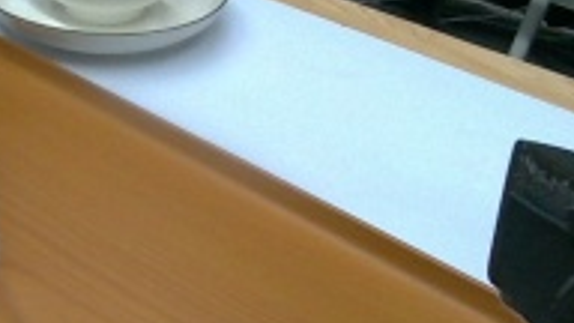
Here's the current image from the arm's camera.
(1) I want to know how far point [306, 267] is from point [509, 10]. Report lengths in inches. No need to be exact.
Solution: around 72 in
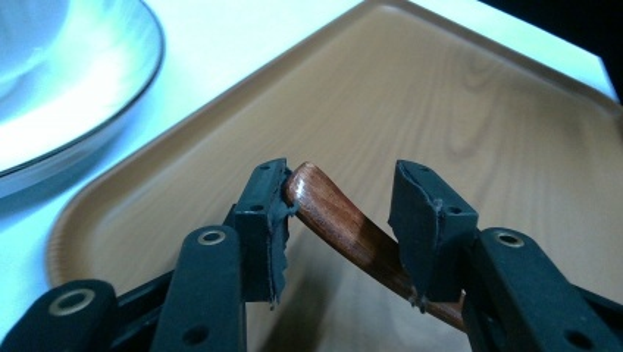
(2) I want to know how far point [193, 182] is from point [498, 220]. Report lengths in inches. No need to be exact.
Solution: around 6 in
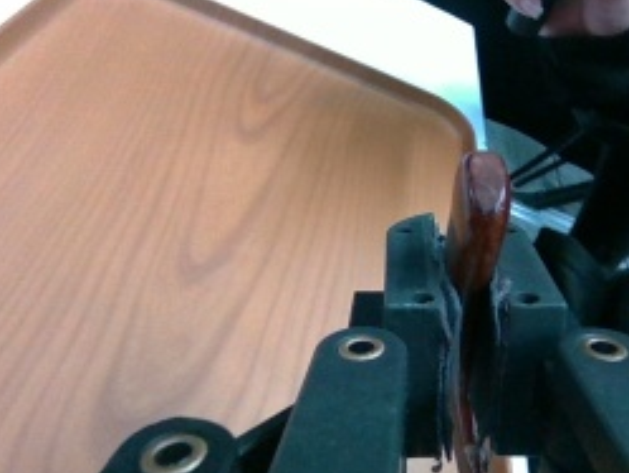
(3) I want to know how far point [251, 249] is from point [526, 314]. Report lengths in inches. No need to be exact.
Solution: around 8 in
